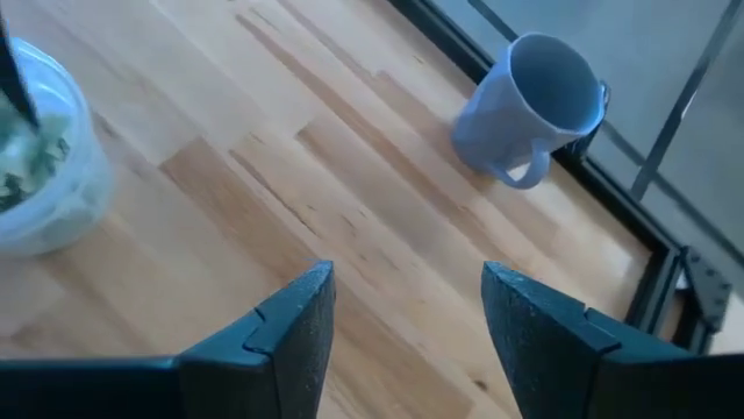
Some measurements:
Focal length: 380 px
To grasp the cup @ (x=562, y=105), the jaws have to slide right.
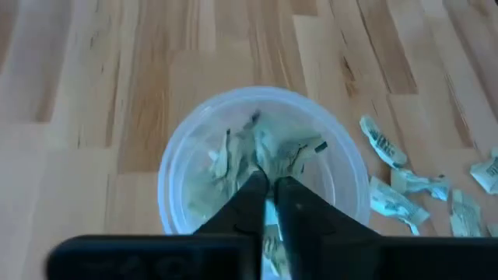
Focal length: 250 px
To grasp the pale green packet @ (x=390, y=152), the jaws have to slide right.
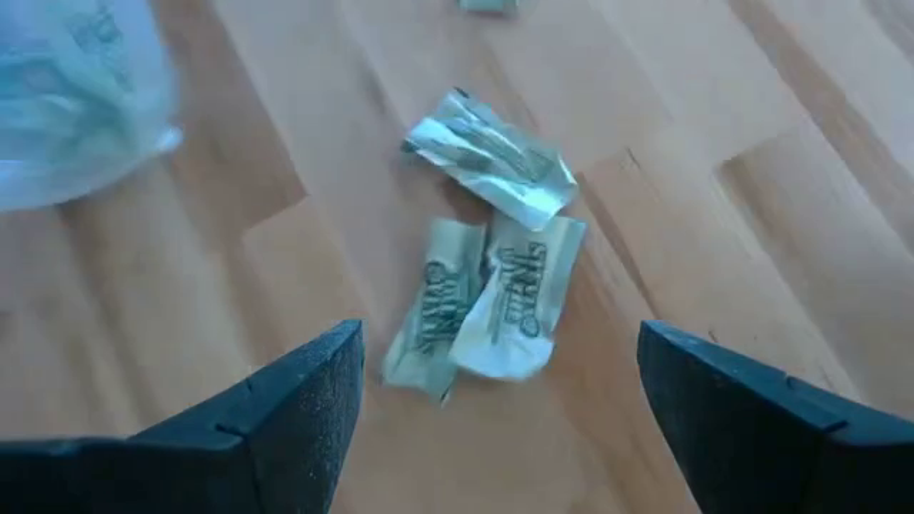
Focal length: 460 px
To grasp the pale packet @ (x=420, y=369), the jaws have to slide left.
